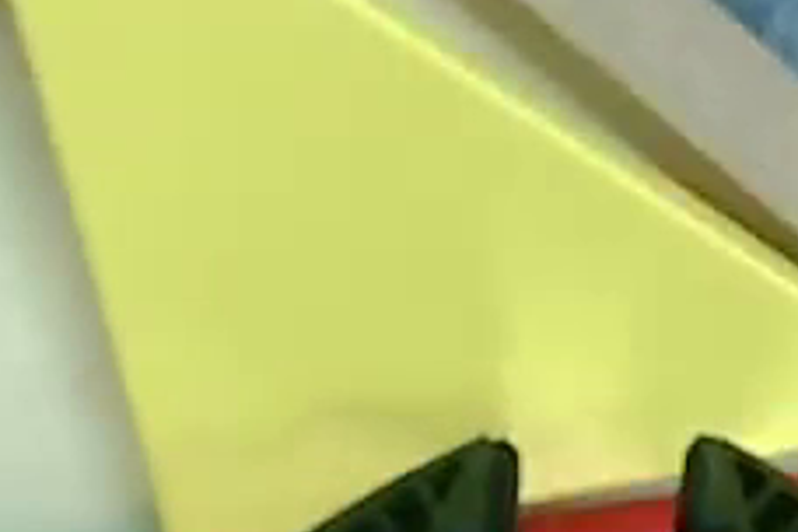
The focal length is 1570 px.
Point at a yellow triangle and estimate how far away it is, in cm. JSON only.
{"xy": [358, 260], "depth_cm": 12.4}
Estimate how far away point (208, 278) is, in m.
0.123
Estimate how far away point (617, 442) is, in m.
0.128
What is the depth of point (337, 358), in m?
0.125
